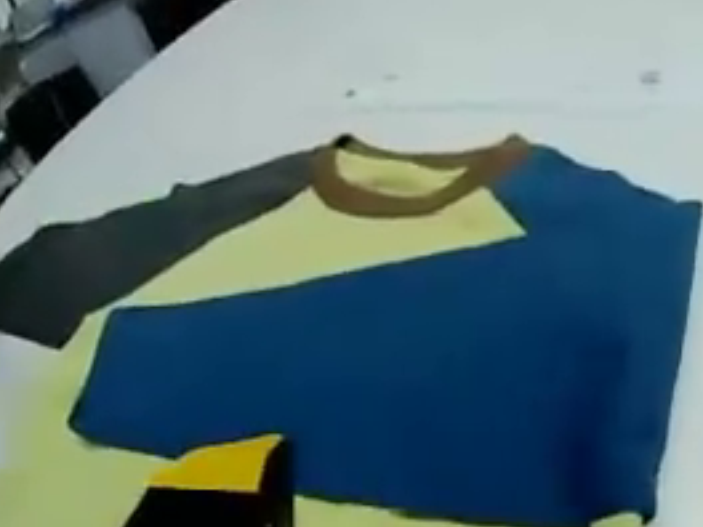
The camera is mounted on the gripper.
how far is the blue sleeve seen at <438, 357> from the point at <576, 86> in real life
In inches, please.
8.8 in.

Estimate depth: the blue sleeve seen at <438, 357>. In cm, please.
22.5 cm.

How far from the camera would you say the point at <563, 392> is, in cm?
18.8 cm.

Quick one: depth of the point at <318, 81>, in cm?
48.4 cm.

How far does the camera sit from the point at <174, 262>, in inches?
13.9 in.

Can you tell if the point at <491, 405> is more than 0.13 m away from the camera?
Yes.

